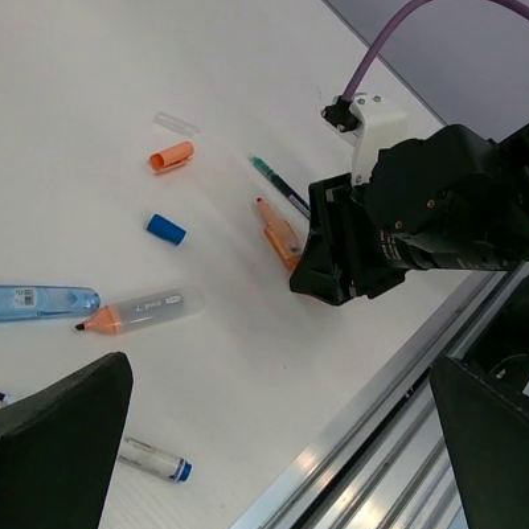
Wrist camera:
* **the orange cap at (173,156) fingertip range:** 38.2 cm
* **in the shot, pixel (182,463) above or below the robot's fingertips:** below
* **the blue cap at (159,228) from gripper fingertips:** 32.7 cm
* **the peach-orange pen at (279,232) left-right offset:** left by 1.2 cm
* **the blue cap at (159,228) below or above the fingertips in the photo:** above
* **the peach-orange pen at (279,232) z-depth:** 50.2 cm
